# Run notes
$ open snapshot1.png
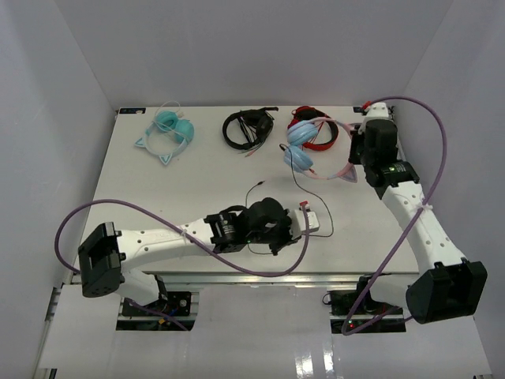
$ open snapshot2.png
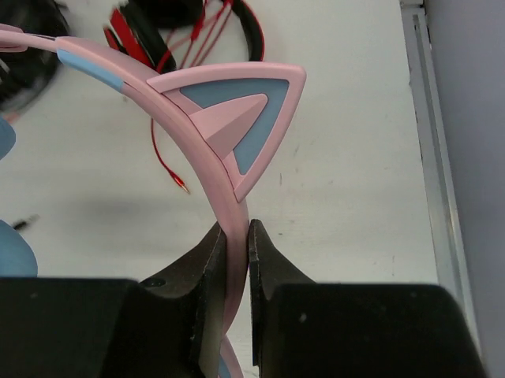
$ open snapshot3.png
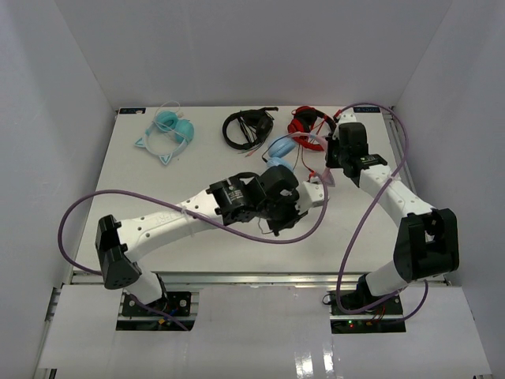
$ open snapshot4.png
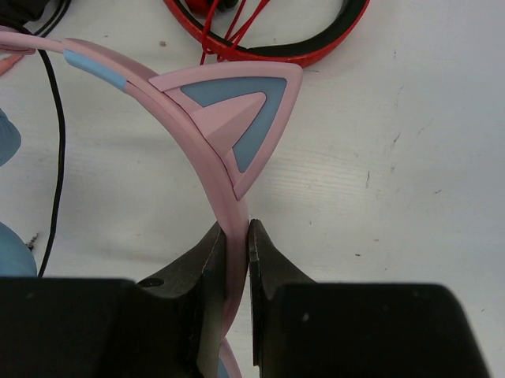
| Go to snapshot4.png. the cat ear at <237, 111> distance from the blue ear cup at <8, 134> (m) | 0.117 |
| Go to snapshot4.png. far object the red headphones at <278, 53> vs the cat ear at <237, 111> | red headphones |
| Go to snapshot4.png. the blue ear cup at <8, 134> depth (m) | 0.146 |
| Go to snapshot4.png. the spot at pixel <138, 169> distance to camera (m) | 0.289 |
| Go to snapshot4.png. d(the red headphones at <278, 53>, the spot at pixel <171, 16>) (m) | 0.119 |
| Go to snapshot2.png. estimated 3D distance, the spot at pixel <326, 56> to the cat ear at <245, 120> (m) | 0.373 |
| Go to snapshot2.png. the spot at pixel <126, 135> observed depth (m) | 0.394 |
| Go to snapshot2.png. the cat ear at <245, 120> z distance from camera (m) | 0.106 |
